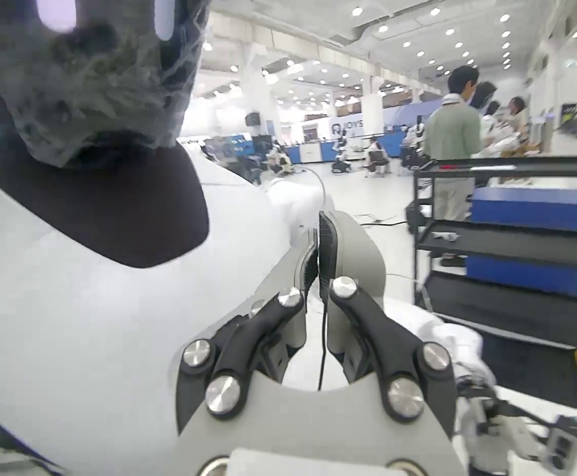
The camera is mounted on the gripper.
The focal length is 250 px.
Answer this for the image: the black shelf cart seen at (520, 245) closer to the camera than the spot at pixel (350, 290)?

no

